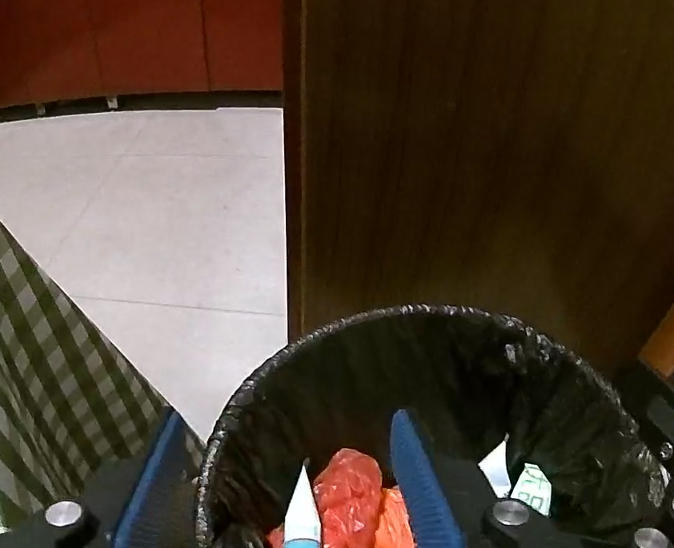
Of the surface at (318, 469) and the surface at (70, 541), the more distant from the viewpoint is the surface at (318, 469).
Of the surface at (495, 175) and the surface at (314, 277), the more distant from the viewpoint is the surface at (314, 277).
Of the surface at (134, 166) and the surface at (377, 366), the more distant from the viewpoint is the surface at (134, 166).
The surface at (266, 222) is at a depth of 118.5 centimeters.
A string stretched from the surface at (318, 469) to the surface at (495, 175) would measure 36.6 centimeters.
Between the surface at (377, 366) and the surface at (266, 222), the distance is 95.9 centimeters.
